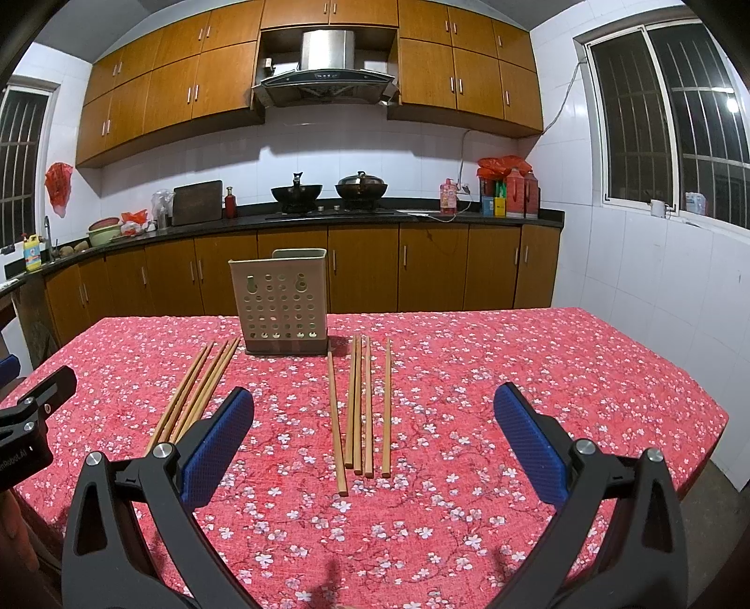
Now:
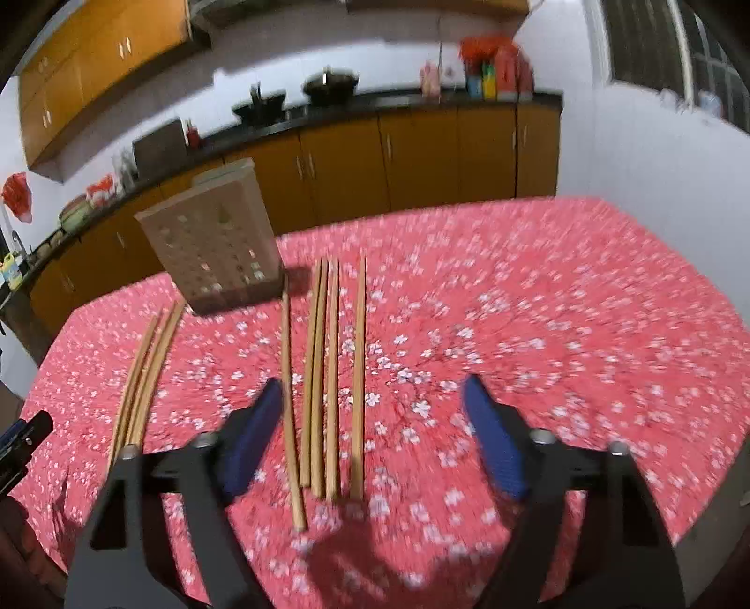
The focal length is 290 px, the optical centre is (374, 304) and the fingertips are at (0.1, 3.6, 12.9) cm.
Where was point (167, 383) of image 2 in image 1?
[222, 394]
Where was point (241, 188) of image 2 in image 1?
[320, 265]
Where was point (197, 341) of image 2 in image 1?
[252, 371]
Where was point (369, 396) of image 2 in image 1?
[394, 419]
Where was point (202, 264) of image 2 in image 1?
[271, 315]
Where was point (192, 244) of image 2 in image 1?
[269, 297]
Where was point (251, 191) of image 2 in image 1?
[323, 270]
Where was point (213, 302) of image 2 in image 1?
[268, 347]
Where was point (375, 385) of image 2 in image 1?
[398, 413]
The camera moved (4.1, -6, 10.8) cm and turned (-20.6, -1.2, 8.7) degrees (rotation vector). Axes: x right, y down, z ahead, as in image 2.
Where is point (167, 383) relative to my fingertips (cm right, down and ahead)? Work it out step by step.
Match in image 1: (222, 394)
Lens distortion: too large to triangulate
Depth ≈ 23.3 cm
Right of the camera ≈ -21.3 cm
Down from the camera ≈ 8.1 cm
Offset = (right, down, depth) - fingertips = (-21.3, 8.1, 23.3) - (0.1, 3.6, 12.9) = (-21.4, 4.5, 10.4) cm
Between the fingers? no
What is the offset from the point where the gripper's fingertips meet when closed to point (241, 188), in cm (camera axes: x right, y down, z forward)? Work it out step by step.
Match in image 1: (320, 265)
Lens distortion: too large to triangulate
Depth ≈ 22.8 cm
Right of the camera ≈ -12.0 cm
Down from the camera ≈ -10.5 cm
Offset = (right, down, depth) - fingertips = (-12.0, -10.5, 22.8) - (0.1, 3.6, 12.9) = (-12.1, -14.1, 9.9) cm
Between the fingers? no
